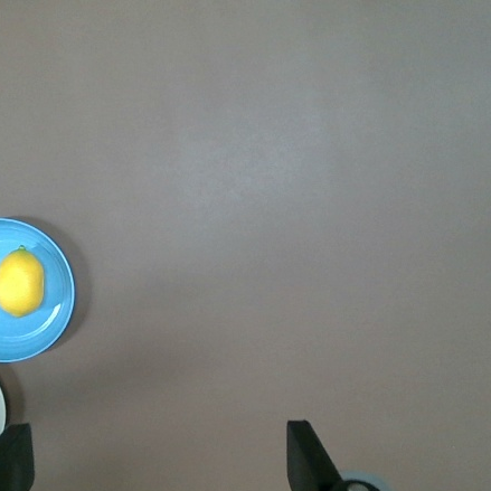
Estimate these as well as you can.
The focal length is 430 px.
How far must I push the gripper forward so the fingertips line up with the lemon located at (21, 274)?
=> About 39.2 cm.
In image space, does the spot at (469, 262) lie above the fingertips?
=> Yes.
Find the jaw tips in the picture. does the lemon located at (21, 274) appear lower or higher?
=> Higher.
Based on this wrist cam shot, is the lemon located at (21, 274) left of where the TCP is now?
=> Yes
